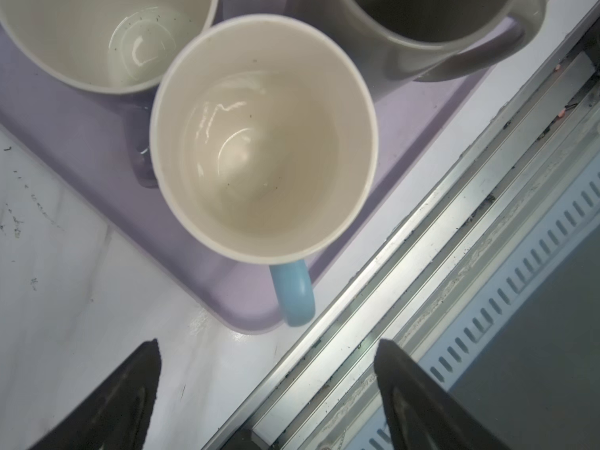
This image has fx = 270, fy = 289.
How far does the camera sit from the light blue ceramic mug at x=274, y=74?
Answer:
about 11.7 centimeters
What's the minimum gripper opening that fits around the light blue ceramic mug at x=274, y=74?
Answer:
about 8.2 centimeters
